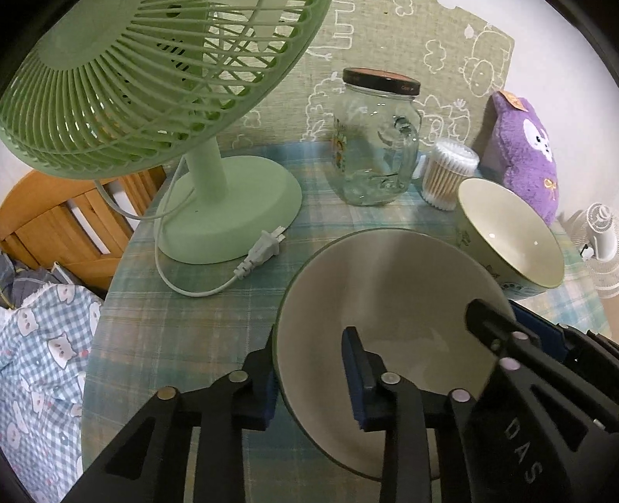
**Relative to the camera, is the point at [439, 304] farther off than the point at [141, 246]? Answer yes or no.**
no

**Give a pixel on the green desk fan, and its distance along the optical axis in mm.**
[228, 208], 217 millimetres

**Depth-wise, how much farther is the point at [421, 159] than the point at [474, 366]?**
roughly 142 millimetres

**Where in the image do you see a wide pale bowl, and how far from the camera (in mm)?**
[387, 290], 141 millimetres

